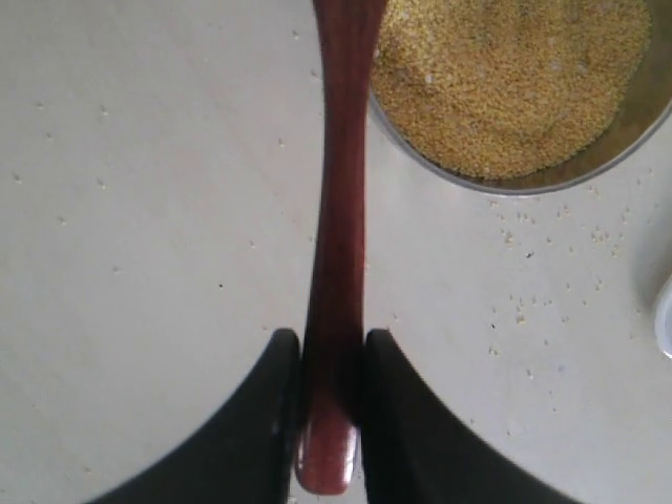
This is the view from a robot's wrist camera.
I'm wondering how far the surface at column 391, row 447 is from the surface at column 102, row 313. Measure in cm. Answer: 20.9 cm
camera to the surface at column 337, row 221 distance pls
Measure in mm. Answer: 106 mm
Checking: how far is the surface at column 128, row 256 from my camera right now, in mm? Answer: 244 mm
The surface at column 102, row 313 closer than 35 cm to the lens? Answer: yes
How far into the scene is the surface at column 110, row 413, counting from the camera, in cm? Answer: 26.4 cm
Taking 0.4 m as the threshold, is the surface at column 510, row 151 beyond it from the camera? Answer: no
